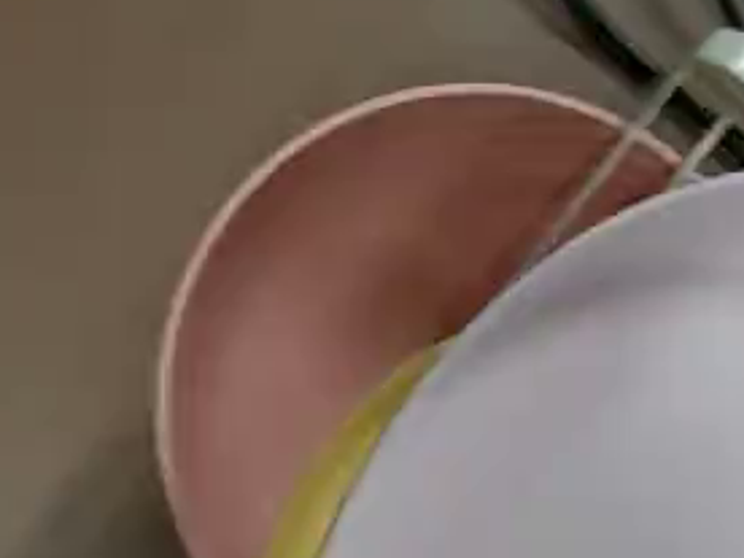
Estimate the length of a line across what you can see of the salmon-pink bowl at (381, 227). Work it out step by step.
Physical size ≈ 15.5 cm
Opposite edges: (165, 486), (498, 83)
Size in pixels = √((498 − 165)² + (486 − 83)²) = 523 px
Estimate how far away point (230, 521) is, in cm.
35.1
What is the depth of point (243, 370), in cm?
39.4
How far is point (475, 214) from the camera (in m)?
0.379
